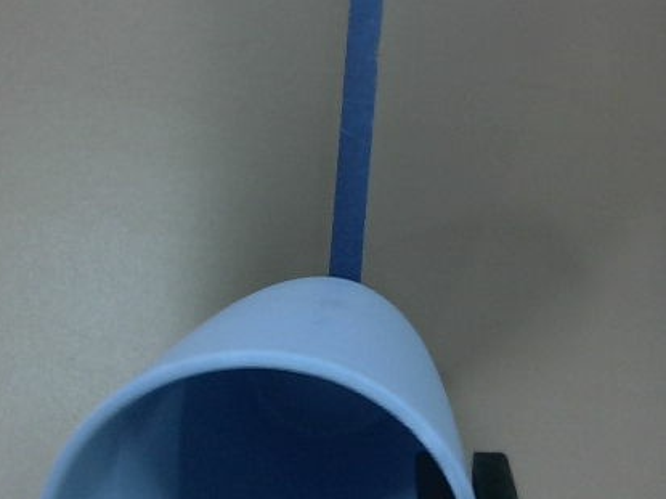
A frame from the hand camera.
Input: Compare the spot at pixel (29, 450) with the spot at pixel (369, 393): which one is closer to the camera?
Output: The spot at pixel (369, 393).
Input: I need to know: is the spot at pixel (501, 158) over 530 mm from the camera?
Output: No.
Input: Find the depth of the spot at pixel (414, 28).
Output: 222 mm.
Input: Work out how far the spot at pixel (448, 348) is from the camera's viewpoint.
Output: 231 mm.
